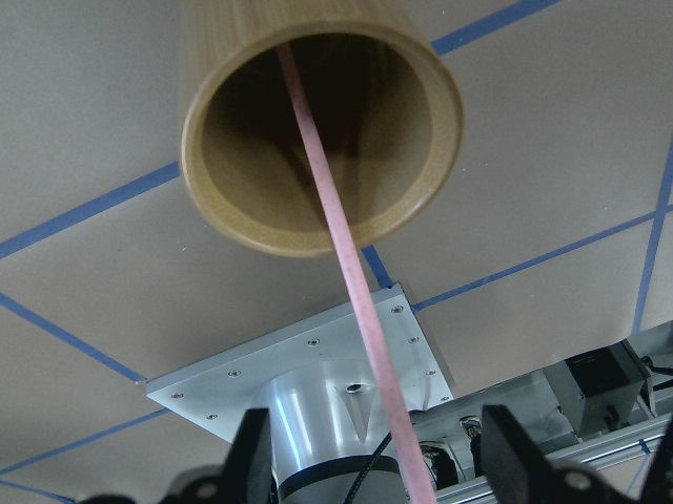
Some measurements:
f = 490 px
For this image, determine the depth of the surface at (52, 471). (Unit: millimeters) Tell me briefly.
The surface at (52, 471) is at a depth of 547 mm.
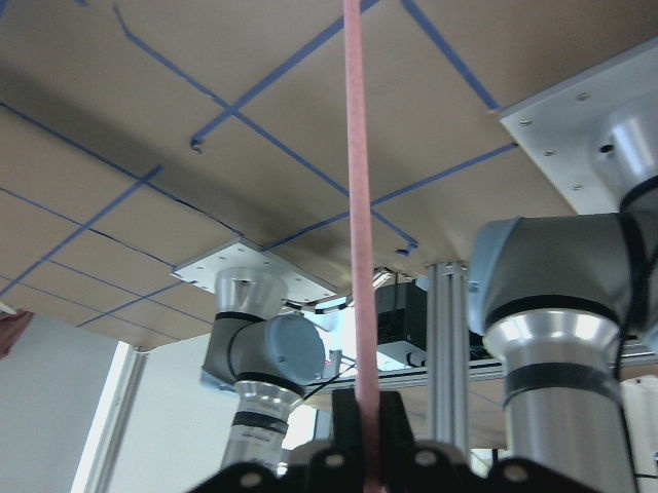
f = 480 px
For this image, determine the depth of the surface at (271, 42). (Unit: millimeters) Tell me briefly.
The surface at (271, 42) is at a depth of 484 mm.
